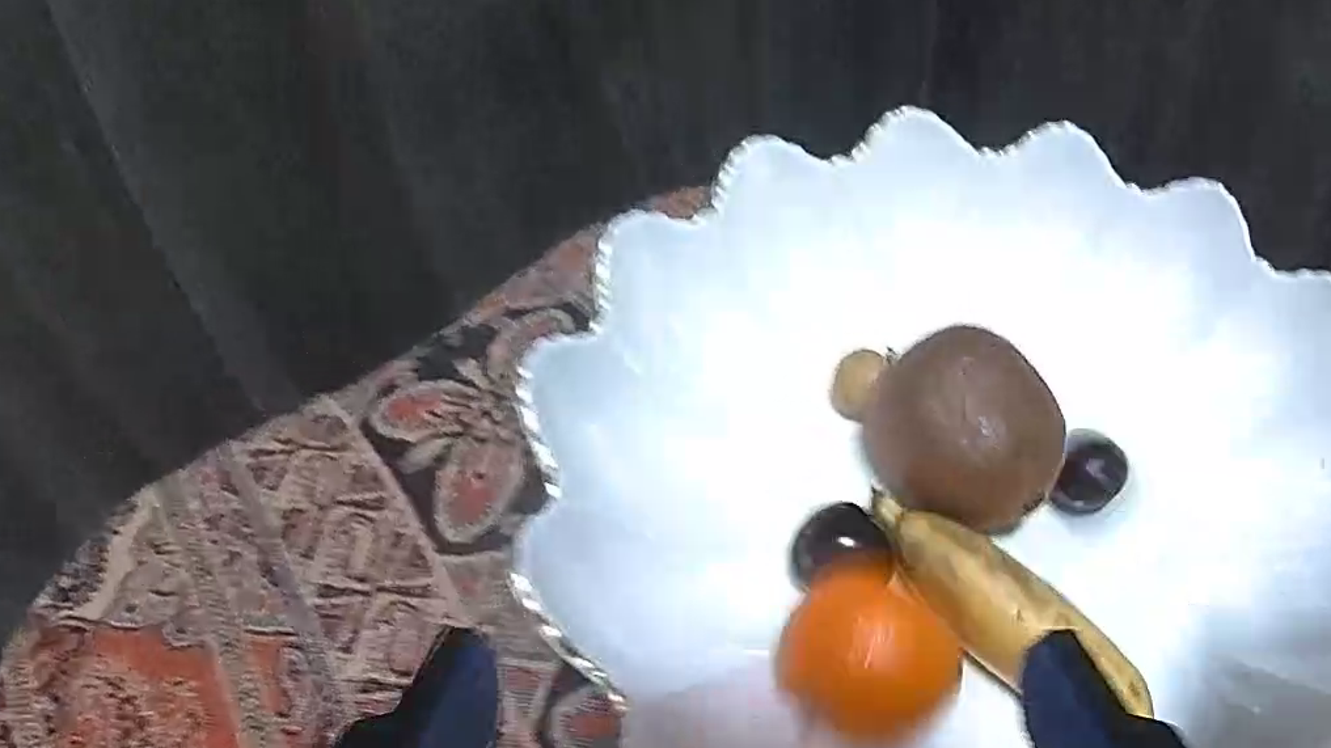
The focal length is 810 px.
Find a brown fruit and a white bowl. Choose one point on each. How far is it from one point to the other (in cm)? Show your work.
Brown fruit: pixel (962, 426), depth ≈ 22.4 cm
White bowl: pixel (1260, 567), depth ≈ 23.0 cm
Gap in the image plane ≈ 12.0 cm
Depth gap = 23.0 − 22.4 = 0.6 cm
Distance = √(gap in the image plane² + depth gap²) = √(12.0² + 0.6²) = 12.0 cm
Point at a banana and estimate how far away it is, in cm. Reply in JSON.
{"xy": [998, 603], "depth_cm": 20.3}
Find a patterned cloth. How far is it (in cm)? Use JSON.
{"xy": [270, 591], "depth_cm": 24.1}
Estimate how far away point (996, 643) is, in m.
0.201
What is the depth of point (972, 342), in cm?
23.2
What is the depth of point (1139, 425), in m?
0.273
